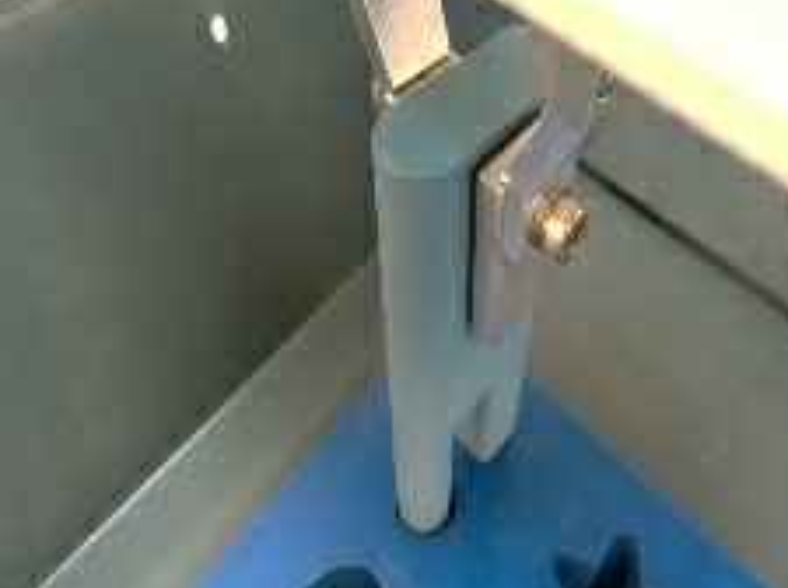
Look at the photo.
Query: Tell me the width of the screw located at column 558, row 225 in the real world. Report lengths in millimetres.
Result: 10 mm
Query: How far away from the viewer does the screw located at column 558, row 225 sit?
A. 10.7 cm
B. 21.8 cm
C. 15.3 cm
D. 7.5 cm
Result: A
